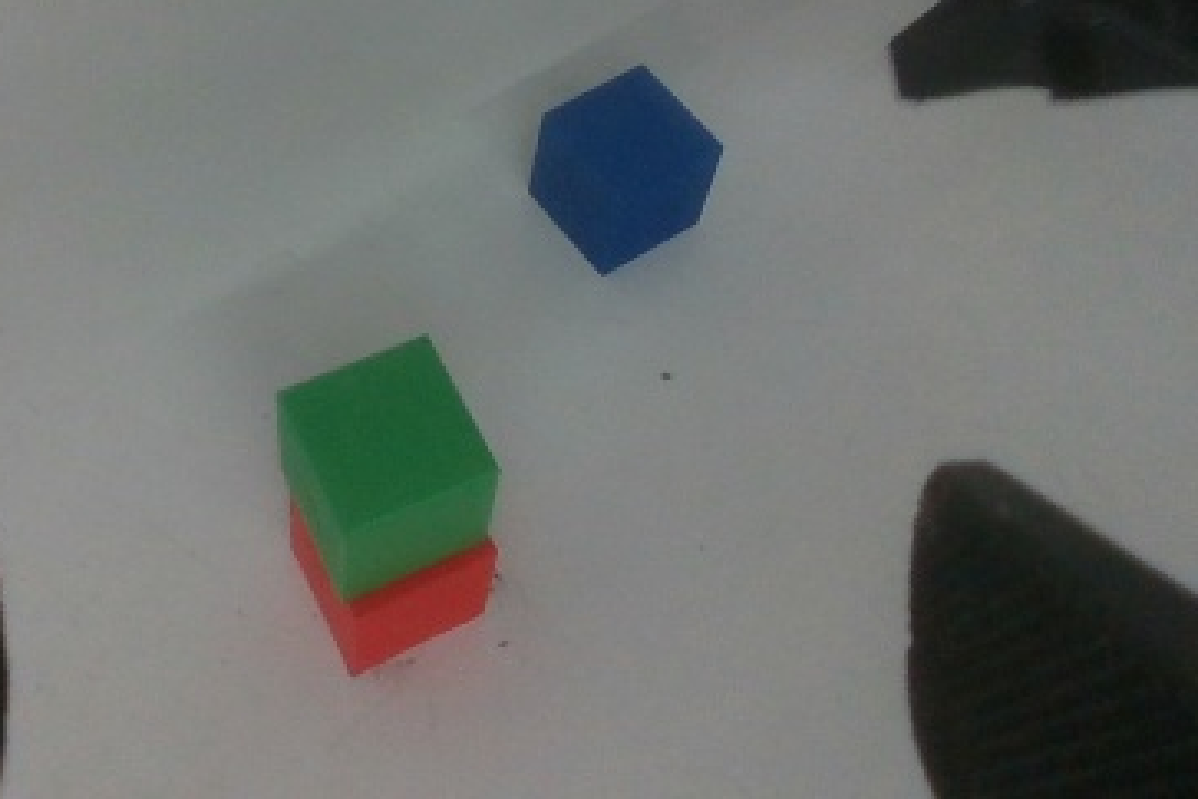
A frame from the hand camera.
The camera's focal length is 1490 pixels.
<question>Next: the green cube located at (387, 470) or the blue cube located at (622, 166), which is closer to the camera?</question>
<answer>the green cube</answer>
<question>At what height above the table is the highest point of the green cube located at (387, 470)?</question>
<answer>about 11.1 centimeters</answer>
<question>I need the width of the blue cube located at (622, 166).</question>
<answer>about 6.7 centimeters</answer>
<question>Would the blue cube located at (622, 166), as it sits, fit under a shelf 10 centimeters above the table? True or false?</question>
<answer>true</answer>
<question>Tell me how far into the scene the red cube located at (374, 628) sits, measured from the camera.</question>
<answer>about 46.2 centimeters</answer>
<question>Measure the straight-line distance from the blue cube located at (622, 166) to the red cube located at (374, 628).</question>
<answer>about 19.3 centimeters</answer>
